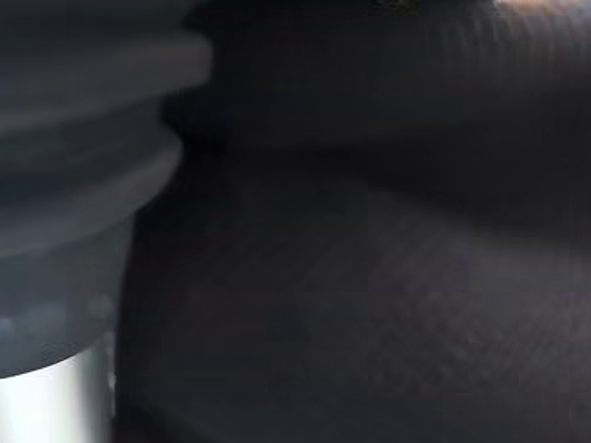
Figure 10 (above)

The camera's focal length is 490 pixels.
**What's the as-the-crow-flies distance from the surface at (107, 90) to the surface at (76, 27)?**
7 mm

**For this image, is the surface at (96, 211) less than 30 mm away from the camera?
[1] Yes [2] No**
[2] No

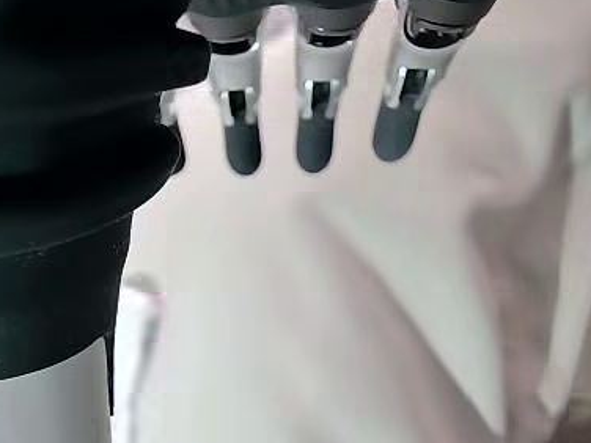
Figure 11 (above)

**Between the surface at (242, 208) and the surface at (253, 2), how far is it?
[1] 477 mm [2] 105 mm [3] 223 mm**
[3] 223 mm

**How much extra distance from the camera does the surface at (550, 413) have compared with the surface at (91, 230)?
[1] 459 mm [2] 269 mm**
[2] 269 mm

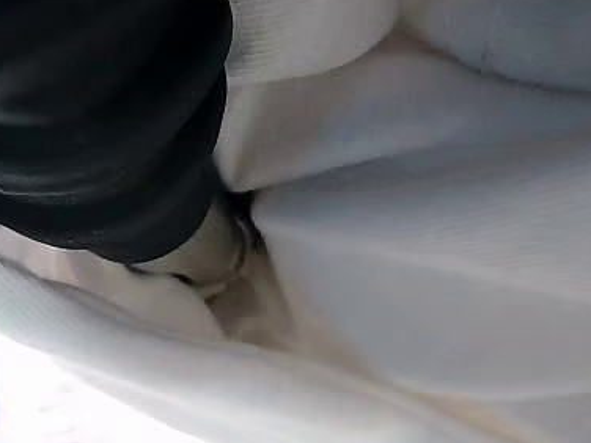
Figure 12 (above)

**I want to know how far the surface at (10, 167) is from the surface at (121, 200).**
14 mm

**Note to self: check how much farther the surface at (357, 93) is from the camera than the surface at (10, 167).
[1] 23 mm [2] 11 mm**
[1] 23 mm

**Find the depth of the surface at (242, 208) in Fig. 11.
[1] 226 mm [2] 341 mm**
[2] 341 mm

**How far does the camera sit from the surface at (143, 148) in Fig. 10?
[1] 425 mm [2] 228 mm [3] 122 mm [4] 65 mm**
[4] 65 mm

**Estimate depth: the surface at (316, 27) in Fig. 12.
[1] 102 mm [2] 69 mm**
[2] 69 mm

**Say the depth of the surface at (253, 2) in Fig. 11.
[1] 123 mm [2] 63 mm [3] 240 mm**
[1] 123 mm

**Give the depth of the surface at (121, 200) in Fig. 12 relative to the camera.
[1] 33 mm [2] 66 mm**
[2] 66 mm

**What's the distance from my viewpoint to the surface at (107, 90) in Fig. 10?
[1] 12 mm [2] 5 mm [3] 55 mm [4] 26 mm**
[3] 55 mm

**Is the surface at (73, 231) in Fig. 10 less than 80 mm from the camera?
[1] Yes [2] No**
[1] Yes

